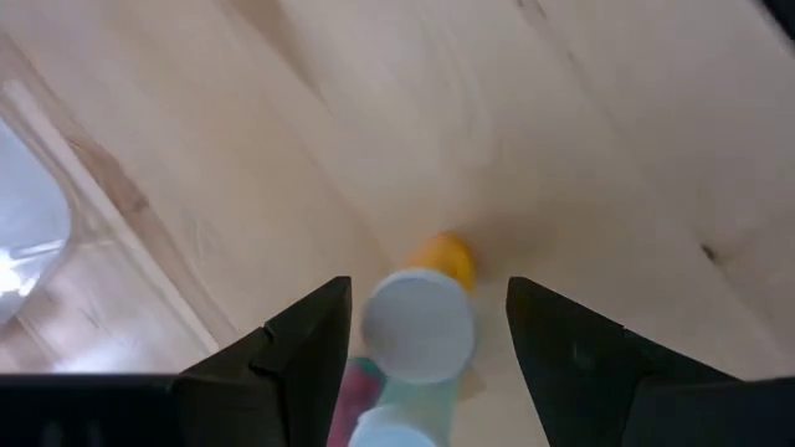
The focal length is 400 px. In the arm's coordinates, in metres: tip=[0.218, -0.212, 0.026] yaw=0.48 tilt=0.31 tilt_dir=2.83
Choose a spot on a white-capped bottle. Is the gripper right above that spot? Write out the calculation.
White-capped bottle: pixel (420, 325)
Going straight down, the gripper lands at: (437, 296)
Offset right in the image ≈ -0.002 m
Offset up in the image ≈ -0.001 m
Image right, in the arm's axes = (cos(yaw), sin(yaw)) = (cos(0.48), sin(0.48)) = (0.887, 0.462)
Image up, in the arm's axes = (-sin(yaw), cos(yaw)) = (-0.462, 0.887)
Move = offset right × image right + offset up × image up = -0.002 × (0.887, 0.462) + (-0.001) × (-0.462, 0.887) = (-0.001, -0.002) m
Goal = tip + move = (0.218, -0.212) + (-0.001, -0.002) = (0.217, -0.214) m
Distance to move = √((-0.001)² + (-0.002)²) = 0.002 m
Lined up (within 0.02 m)? 0.002 < 0.02, so yes
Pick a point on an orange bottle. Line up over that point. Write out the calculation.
Orange bottle: pixel (444, 258)
Going straight down, the gripper lands at: (437, 296)
Offset right in the image ≈ -0.001 m
Offset up in the image ≈ 0.007 m
Image right, in the arm's axes = (cos(yaw), sin(yaw)) = (cos(0.48), sin(0.48)) = (0.887, 0.462)
Image up, in the arm's axes = (-sin(yaw), cos(yaw)) = (-0.462, 0.887)
Move = offset right × image right + offset up × image up = -0.001 × (0.887, 0.462) + 0.007 × (-0.462, 0.887) = (-0.004, 0.006) m
Goal = tip + move = (0.218, -0.212) + (-0.004, 0.006) = (0.214, -0.206) m
Distance to move = √((-0.004)² + 0.006²) = 0.007 m
Lined up before moving (within 0.02 m)? 0.007 < 0.02, so yes
